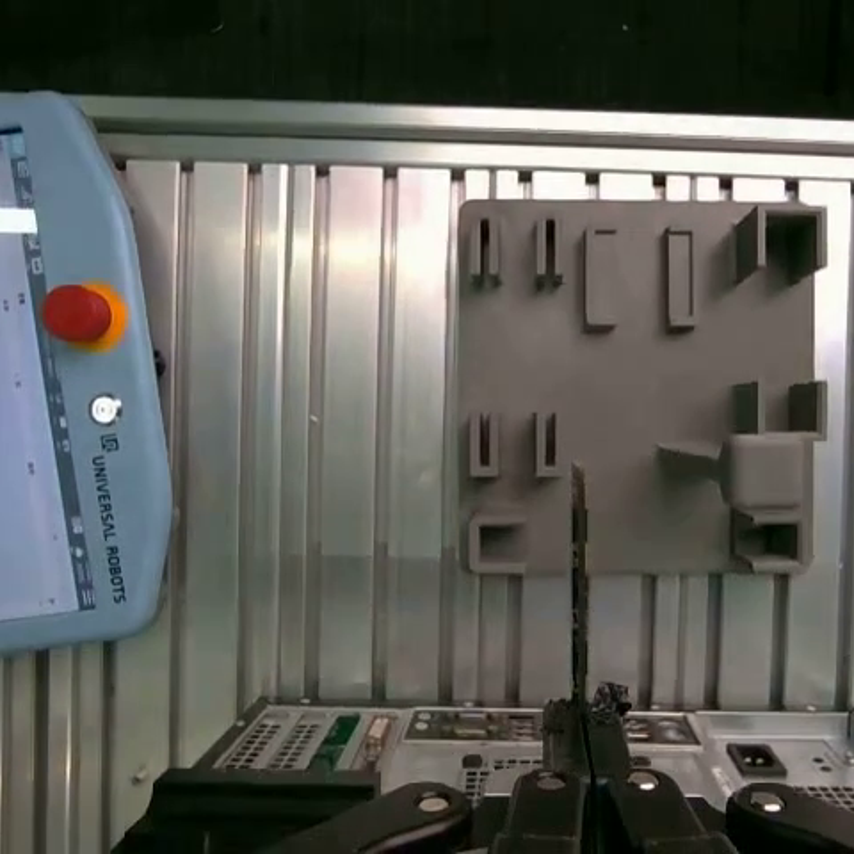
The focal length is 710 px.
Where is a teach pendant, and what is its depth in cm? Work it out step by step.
Position in the image: (40, 394)
Edges: (70, 98), (70, 643)
Apparent span = 643 - 98 = 545 px
True span ≈ 29.1 cm
Distance = focal length · true span / apparent span = 710 · 29.1 / 545 = 37.9 cm
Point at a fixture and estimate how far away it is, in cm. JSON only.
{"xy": [644, 394], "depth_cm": 41.0}
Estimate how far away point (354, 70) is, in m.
1.192
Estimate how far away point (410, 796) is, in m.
0.108
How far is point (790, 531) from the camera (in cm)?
38.0
